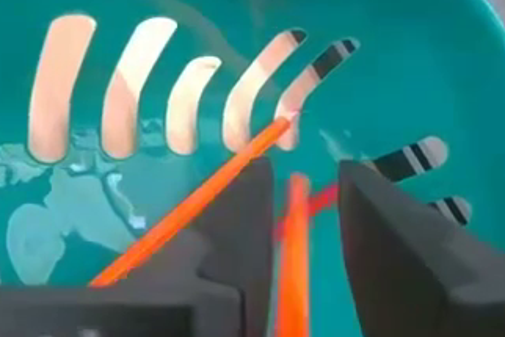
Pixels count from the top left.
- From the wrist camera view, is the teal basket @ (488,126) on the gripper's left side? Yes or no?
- no
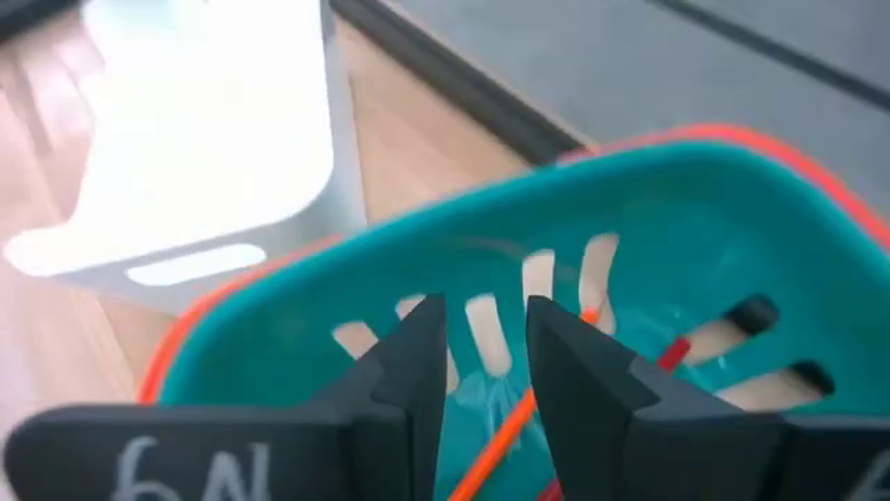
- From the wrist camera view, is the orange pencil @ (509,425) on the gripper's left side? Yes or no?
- no
